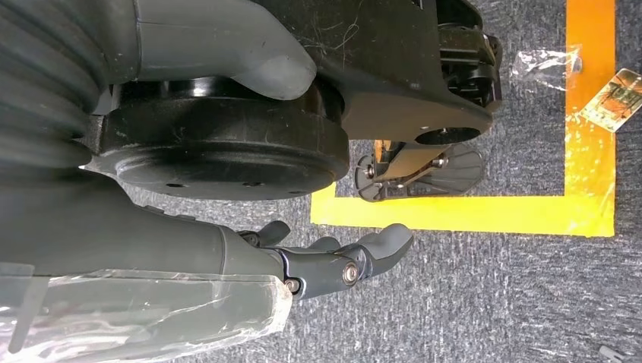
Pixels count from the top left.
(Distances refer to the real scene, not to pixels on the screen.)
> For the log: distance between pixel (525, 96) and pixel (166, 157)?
0.743 m
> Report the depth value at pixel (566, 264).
0.593 m
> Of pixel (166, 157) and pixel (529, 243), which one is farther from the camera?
pixel (529, 243)
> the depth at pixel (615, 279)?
0.557 m
